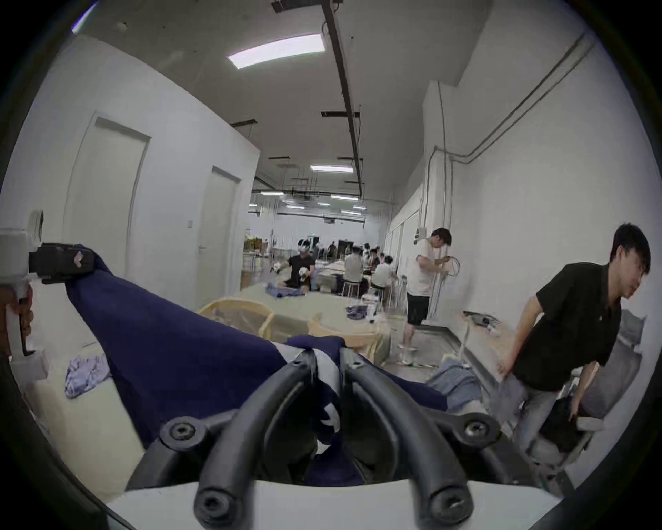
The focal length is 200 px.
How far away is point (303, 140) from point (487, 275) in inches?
271.36

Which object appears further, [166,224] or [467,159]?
[467,159]

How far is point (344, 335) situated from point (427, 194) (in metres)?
3.483

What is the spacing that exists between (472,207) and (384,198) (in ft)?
15.398

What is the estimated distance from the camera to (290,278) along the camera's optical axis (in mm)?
3224

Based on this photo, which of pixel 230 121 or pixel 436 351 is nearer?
pixel 436 351

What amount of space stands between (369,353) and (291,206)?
7.205m

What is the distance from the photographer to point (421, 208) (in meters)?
3.880

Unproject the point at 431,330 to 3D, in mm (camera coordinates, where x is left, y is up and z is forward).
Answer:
(-1863, -1196, 3213)

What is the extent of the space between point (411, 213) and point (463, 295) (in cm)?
273.7

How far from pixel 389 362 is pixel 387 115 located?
5.726 meters

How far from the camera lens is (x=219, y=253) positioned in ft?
10.348

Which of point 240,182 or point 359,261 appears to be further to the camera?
point 359,261

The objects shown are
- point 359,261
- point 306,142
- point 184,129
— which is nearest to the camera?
point 184,129

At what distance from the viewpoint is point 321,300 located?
8.847 ft

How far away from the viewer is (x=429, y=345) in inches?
103.60

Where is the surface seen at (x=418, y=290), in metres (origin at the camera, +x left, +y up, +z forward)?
(-1.065, -0.295, 2.231)

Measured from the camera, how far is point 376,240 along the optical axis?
23.234 feet

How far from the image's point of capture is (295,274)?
127.89 inches

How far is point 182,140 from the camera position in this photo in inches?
68.05

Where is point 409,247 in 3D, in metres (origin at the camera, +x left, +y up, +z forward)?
(-1.940, 0.440, 4.576)

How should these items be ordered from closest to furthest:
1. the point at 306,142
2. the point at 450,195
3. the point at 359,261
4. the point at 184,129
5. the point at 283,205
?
the point at 184,129 < the point at 450,195 < the point at 359,261 < the point at 306,142 < the point at 283,205

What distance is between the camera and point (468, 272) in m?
2.659
